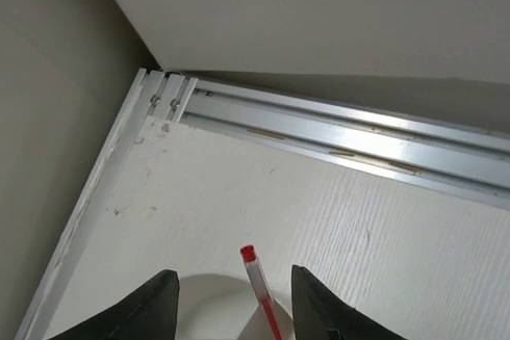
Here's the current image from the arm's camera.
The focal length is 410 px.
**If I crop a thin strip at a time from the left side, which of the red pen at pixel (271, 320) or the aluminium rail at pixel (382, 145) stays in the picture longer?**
the aluminium rail

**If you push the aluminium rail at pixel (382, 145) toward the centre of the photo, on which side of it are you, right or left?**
right

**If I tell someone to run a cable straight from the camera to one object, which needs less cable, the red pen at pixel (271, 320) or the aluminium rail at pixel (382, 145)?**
the red pen

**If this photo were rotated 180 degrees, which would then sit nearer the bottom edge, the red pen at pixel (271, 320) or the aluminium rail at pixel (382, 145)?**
the aluminium rail

